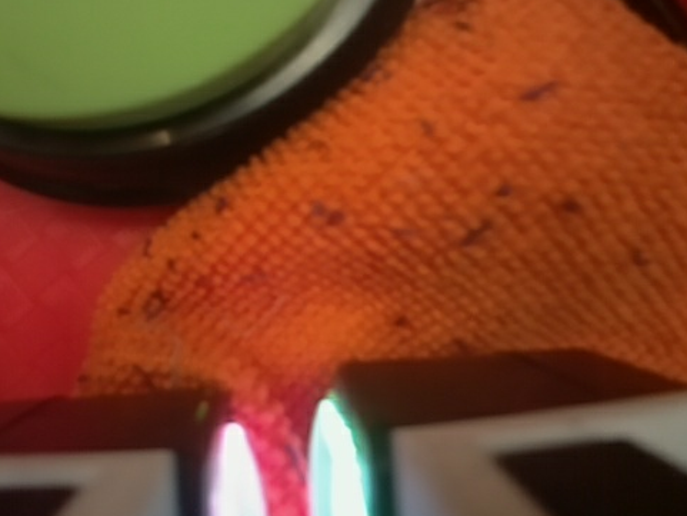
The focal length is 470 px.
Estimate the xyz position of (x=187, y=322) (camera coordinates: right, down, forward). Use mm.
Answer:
(-23, 10, 68)

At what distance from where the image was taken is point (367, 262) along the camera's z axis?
0.065 meters

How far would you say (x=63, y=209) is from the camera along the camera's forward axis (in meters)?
0.072

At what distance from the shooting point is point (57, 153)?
0.166 ft

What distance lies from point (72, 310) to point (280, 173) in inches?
1.69

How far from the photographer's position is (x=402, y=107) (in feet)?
0.202

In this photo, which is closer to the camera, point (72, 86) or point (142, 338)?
point (72, 86)

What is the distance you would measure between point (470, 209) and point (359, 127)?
1.8 centimetres

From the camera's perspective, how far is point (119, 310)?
67 mm

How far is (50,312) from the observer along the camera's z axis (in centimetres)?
7.3

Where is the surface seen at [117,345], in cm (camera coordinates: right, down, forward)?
(-3.4, 1.3, 6.8)

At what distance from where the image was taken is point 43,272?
0.072 meters

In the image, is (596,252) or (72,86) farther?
(596,252)

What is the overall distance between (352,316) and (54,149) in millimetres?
45

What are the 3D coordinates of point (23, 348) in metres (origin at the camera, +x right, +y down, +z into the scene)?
(-0.054, 0.015, 0.072)

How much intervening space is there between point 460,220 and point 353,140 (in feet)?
0.057

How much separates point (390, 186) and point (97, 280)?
49 millimetres

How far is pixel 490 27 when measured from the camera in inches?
2.41

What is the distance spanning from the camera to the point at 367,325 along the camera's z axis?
70mm

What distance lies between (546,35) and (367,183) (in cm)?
2.9

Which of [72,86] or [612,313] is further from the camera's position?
[612,313]
